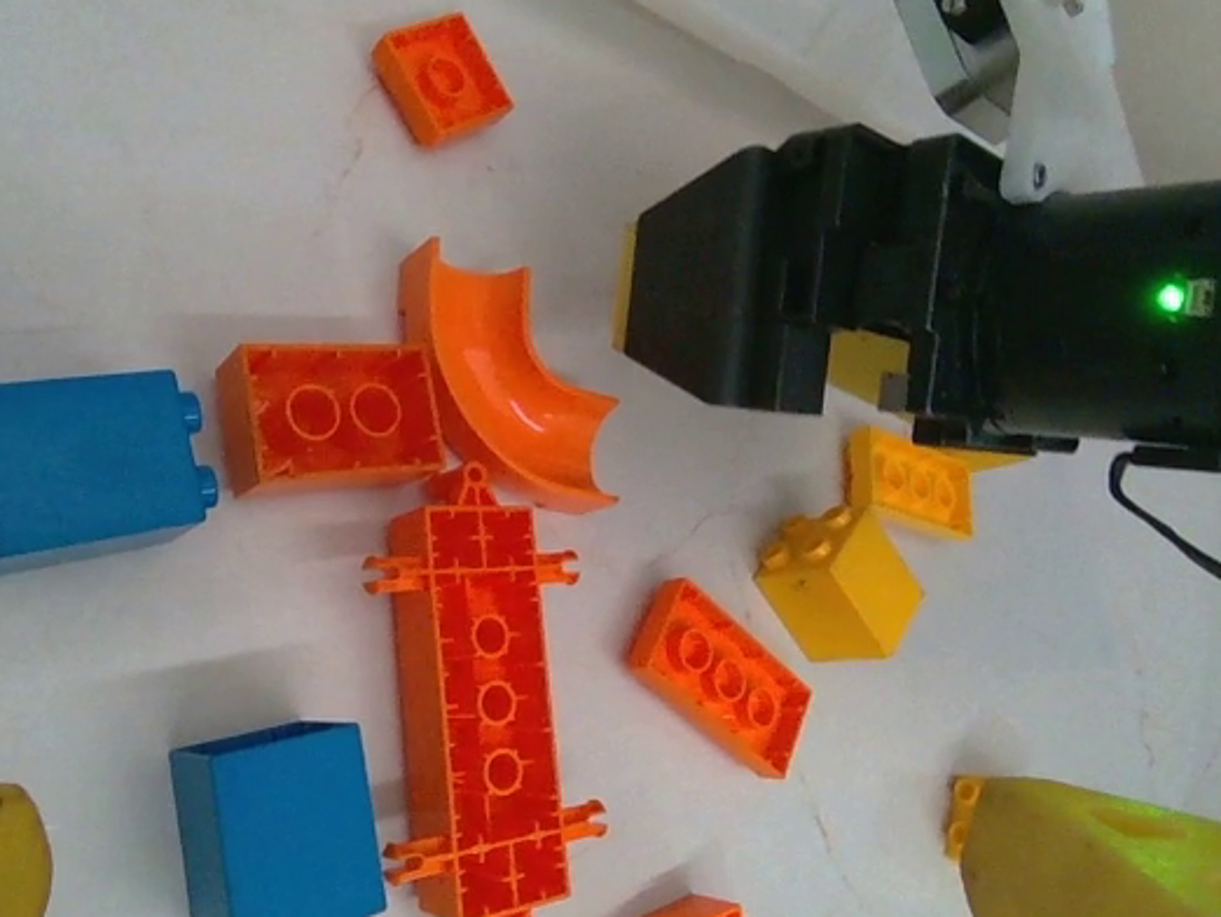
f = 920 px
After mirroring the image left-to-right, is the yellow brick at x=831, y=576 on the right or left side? left
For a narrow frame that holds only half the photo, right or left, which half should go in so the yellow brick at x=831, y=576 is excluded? left
